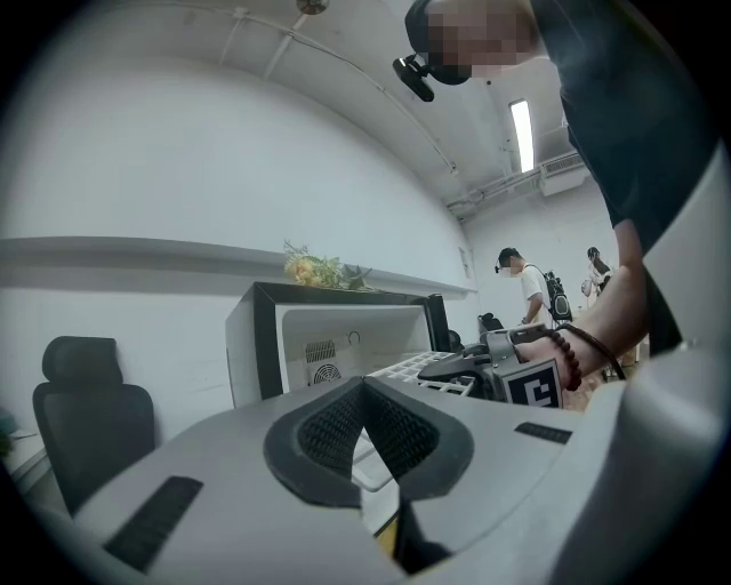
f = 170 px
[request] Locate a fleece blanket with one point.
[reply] No fleece blanket in view, so I can't say.
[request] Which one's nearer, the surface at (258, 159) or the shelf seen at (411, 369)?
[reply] The shelf seen at (411, 369), I think.
